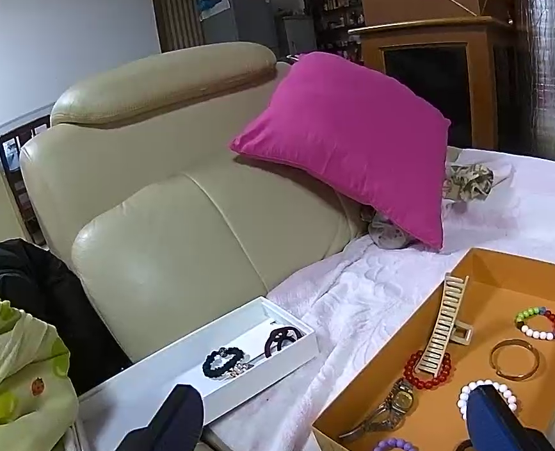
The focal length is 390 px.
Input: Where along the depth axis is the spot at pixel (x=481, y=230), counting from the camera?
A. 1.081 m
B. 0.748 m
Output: B
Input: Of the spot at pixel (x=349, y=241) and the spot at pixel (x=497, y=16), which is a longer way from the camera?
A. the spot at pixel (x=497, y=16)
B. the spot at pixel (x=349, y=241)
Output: A
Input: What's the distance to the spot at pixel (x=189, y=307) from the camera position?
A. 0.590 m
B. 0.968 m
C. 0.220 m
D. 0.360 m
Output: A
